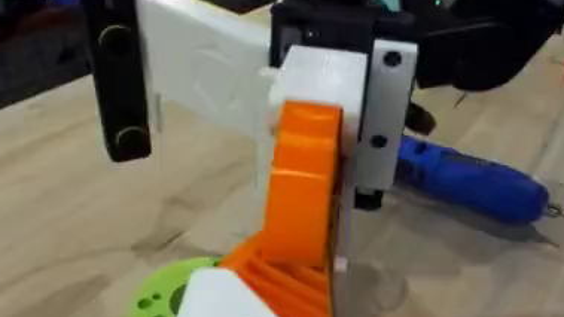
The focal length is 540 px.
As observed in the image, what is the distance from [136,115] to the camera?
30.7 centimetres

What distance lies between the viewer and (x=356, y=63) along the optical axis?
194 millimetres

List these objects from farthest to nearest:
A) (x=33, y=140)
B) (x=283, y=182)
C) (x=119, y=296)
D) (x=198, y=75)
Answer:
(x=33, y=140), (x=119, y=296), (x=198, y=75), (x=283, y=182)

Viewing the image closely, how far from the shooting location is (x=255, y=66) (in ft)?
0.821

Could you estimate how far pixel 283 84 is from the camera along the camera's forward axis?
0.179 metres

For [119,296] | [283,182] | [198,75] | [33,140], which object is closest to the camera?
[283,182]

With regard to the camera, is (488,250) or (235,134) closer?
(488,250)

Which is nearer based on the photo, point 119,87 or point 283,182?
point 283,182

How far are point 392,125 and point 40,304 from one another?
0.925ft

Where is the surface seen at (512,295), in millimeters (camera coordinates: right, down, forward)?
(168, 99, 375)

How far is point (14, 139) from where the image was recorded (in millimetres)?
565

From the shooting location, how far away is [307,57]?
198 mm

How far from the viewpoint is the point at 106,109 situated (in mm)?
301

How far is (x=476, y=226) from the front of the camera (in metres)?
0.442

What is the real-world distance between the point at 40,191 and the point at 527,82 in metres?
0.578

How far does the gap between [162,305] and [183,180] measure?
17.6 centimetres

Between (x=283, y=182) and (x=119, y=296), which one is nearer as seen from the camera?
(x=283, y=182)

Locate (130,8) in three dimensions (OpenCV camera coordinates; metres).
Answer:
(-0.074, -0.073, 0.282)

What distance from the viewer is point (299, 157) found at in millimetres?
140

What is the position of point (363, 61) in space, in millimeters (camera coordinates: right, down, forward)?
(30, -34, 196)

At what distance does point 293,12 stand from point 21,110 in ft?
1.577

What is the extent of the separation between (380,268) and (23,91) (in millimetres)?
2341

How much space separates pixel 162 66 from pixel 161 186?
22.4cm
